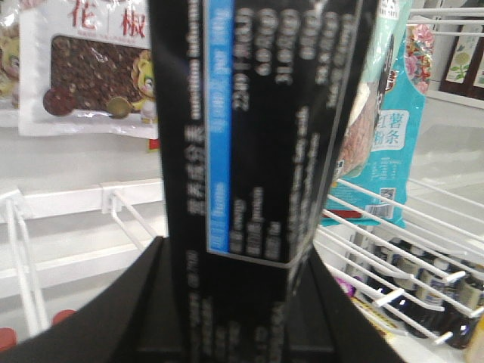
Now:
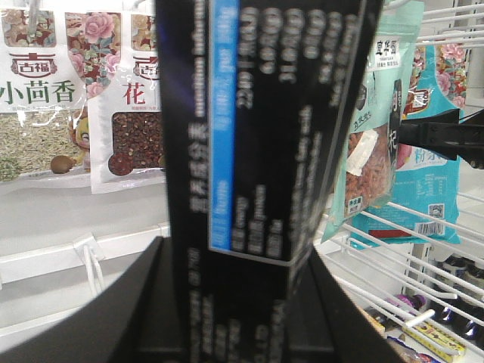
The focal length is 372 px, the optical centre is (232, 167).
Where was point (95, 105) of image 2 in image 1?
[30, 21]
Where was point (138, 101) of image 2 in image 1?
[86, 25]
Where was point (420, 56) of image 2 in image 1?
hidden
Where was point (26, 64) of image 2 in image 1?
out of view
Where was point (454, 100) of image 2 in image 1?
[418, 85]
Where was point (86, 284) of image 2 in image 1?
[7, 247]
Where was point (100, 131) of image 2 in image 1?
[34, 56]
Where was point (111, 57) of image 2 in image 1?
out of view
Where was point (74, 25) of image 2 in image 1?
out of view
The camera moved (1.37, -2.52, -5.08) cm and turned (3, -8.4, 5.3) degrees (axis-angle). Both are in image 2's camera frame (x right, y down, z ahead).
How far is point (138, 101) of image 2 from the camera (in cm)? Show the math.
Match in image 1: (86, 25)
Lens distortion: small
Without the rotation = (86, 25) rotated by (-3, 8.4, -5.3) degrees = (137, 64)
Disparity in y = 64 - 101 = -37 px
Pixels from centre = 64 - 167 = -103 px
Depth = (focal length * move down - pixels from centre * move ahead) / disparity = (372 * (-2.52) - (-103) * (-5.08)) / (-37) = (-937.44 - 523.24) / (-37) = -1460.68 / (-37) = 39.5 cm
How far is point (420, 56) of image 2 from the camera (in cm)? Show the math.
Match in image 1: hidden, so can't triangulate
Depth by eye ~ 62.3 cm
